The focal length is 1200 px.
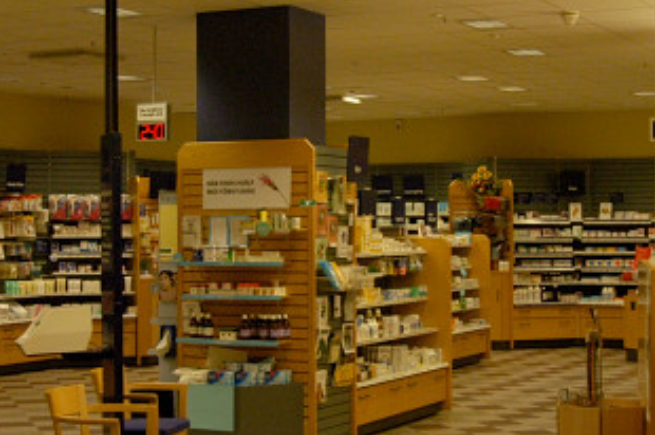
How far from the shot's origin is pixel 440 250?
1233cm

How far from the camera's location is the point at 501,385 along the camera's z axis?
1388 cm

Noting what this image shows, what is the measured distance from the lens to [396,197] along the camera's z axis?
72.7 feet

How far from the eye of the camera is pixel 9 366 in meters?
14.8

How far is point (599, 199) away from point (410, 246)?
31.8 ft

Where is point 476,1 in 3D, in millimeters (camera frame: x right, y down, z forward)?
(1350, -1963, 10883)

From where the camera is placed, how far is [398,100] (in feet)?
65.6

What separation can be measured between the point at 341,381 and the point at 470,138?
13.4m

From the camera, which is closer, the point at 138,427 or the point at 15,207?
the point at 138,427

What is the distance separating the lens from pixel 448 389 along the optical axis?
1207cm

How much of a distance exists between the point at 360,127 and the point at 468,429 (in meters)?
13.5

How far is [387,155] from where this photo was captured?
77.2 ft

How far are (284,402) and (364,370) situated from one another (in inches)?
51.2

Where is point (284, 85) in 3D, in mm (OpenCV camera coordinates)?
(-377, -1153, 10511)

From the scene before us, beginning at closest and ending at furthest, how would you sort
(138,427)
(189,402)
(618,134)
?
(138,427) → (189,402) → (618,134)

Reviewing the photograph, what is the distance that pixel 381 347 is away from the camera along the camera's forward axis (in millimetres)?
11169

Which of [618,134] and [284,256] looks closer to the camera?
[284,256]

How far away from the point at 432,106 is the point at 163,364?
1200cm

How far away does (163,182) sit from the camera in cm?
1747

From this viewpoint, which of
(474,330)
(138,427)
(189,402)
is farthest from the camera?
(474,330)

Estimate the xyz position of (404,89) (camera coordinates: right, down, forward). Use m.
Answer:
(1.18, -1.95, 18.34)

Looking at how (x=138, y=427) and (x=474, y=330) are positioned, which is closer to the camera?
(x=138, y=427)

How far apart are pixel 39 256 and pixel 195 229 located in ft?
23.6
